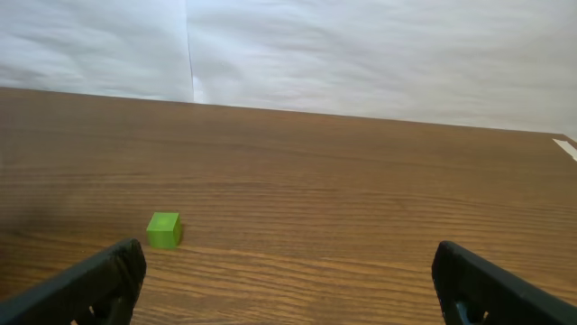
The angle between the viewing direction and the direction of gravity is 58°.
